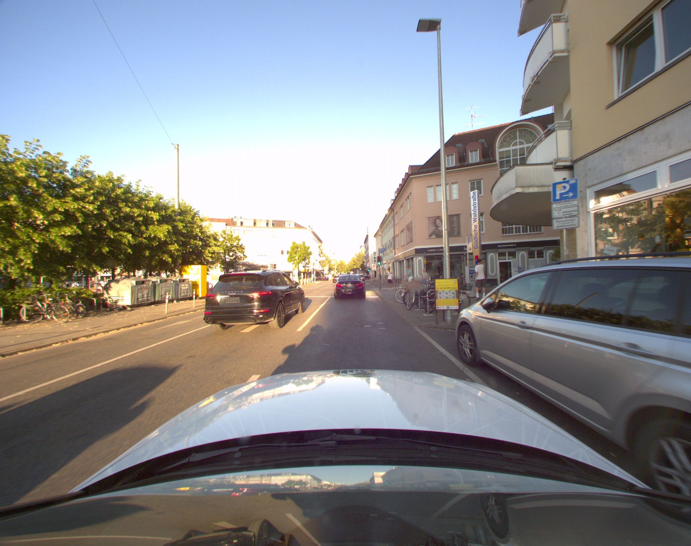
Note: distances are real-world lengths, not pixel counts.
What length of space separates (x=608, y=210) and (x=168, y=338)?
1213 centimetres

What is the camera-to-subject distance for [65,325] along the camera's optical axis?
9.24m

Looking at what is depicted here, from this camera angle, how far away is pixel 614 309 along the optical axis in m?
2.03

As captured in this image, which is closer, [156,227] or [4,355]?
[4,355]

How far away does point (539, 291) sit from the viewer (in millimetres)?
2815

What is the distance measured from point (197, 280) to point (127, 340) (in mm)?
12699

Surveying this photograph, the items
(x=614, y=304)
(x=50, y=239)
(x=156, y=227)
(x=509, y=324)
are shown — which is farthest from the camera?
(x=156, y=227)

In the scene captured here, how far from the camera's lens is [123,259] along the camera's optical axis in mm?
14113

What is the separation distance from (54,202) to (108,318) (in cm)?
513

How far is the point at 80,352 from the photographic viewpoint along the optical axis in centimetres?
585

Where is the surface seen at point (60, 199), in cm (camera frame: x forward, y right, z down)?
(1130, -1268, -312)

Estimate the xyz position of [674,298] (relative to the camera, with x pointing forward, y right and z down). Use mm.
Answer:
(1651, 2068, 170)

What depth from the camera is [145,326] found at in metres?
9.29

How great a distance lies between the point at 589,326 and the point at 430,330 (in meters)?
4.68

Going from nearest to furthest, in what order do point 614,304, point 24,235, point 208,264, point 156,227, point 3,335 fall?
1. point 614,304
2. point 3,335
3. point 24,235
4. point 156,227
5. point 208,264

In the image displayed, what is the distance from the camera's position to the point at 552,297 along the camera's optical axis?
2569mm

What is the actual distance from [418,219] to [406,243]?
480 cm

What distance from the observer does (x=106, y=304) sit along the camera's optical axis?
13.2 m

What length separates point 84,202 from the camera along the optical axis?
11.8 meters

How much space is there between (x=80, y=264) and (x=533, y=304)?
16.5 m

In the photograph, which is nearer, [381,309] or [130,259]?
[381,309]

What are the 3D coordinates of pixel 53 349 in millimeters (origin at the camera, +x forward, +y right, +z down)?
(6210, -7121, 1861)

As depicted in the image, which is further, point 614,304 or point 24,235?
point 24,235
